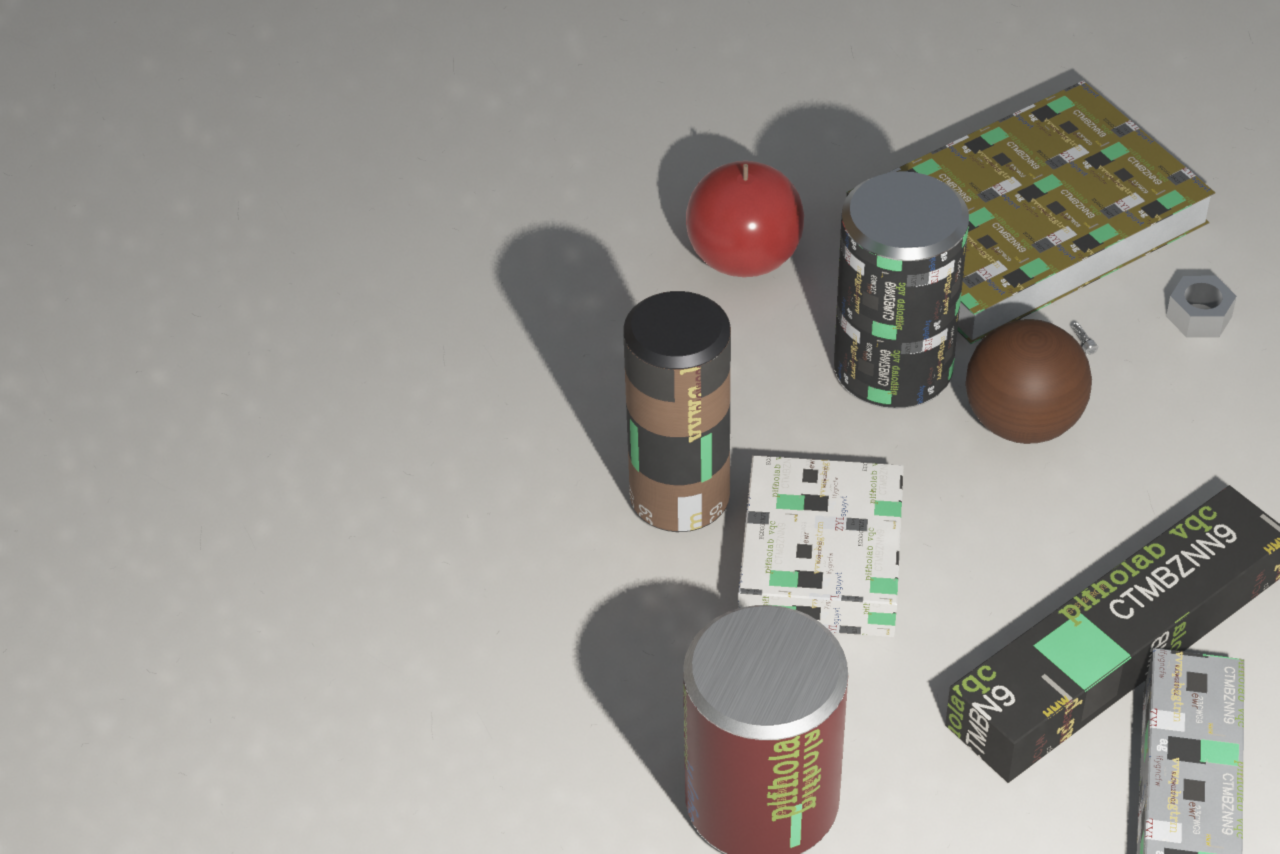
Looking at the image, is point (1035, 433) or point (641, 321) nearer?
point (641, 321)

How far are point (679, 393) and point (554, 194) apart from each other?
0.296m

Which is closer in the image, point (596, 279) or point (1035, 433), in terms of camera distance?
point (1035, 433)

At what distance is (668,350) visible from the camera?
3.939ft

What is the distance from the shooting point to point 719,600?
4.157 ft

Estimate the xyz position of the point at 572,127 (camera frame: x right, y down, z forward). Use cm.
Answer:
(-4.1, -18.4, 151.2)

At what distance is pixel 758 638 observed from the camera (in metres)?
1.114

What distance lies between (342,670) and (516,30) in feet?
1.661

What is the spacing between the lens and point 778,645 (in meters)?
1.111

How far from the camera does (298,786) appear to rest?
1.197m

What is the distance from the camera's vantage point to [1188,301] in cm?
139.6

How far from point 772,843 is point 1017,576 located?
0.714ft

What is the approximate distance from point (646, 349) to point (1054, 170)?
35.5cm

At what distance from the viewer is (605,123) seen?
1.514m

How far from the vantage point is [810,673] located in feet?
3.609

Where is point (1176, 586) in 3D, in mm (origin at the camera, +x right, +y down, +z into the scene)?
(266, 79, 1222)

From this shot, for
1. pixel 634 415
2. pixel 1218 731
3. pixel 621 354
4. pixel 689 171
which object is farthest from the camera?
pixel 689 171

